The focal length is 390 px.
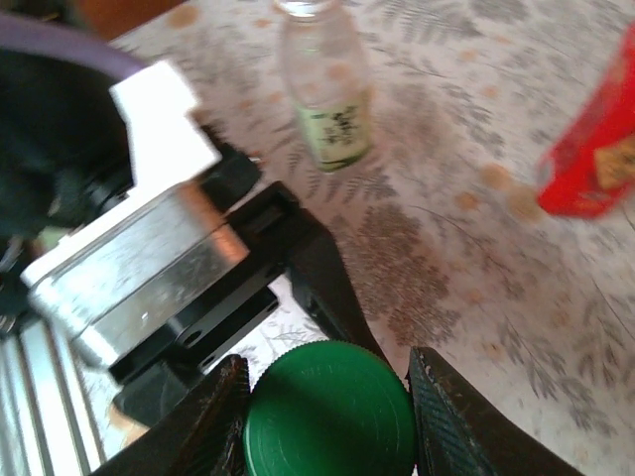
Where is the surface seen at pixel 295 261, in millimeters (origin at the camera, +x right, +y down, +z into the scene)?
(-9, 8, 151)

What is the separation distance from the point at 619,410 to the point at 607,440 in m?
0.025

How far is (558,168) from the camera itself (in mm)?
312

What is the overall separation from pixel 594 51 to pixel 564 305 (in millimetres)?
290

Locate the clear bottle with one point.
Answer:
(321, 90)

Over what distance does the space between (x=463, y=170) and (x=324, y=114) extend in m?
0.165

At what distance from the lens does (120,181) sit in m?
0.160

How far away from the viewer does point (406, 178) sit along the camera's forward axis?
386 mm

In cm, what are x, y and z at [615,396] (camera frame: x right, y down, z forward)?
(22.4, 11.7, 28.9)

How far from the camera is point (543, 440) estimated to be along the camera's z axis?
28.5 cm

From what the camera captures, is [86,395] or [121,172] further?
[86,395]

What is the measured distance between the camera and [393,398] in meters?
0.084

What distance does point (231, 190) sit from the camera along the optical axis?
98mm

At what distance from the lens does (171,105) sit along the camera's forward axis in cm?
9.4

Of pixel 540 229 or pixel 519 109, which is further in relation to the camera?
pixel 519 109

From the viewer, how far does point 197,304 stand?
13.8cm

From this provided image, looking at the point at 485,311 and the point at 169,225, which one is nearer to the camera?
the point at 169,225

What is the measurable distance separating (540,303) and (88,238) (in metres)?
0.340
